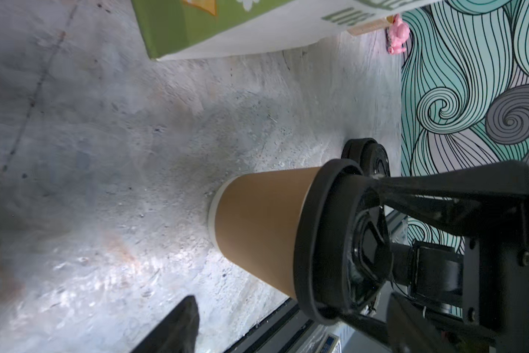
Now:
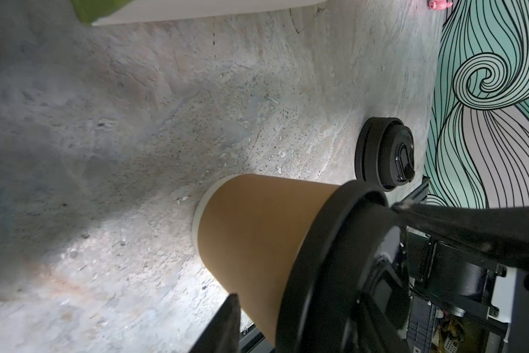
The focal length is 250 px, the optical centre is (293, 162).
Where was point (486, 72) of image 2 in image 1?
[442, 103]
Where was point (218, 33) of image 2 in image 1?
[234, 68]
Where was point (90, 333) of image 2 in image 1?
[139, 302]
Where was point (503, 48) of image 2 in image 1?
[452, 82]
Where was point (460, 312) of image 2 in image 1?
[448, 308]
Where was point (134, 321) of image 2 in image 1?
[171, 297]
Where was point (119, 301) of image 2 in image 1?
[161, 276]
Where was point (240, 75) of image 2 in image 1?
[249, 99]
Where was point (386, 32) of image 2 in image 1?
[356, 70]
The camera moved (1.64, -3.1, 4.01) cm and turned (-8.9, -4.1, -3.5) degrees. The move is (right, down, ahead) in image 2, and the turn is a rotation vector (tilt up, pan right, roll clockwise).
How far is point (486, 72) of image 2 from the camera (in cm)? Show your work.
In image 1: (442, 103)
Lens distortion: small, but non-square pixels can throw off triangulation
Depth ≈ 55.4 cm
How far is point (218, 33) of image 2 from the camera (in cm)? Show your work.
In image 1: (234, 68)
Lens distortion: small, but non-square pixels can throw off triangulation
Depth ≈ 14.8 cm
